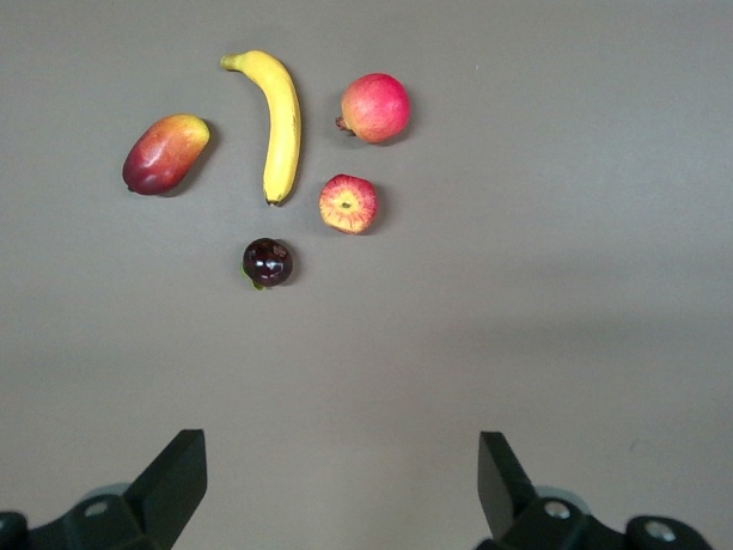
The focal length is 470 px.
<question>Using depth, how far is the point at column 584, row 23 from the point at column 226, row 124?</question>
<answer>about 18.0 in</answer>
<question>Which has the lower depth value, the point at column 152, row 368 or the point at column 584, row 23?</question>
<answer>the point at column 584, row 23</answer>
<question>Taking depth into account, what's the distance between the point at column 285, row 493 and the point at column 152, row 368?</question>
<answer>about 10.0 in</answer>
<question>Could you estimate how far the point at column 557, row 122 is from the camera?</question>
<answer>about 22.3 in</answer>
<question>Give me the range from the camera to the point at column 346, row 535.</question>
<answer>about 25.5 in</answer>
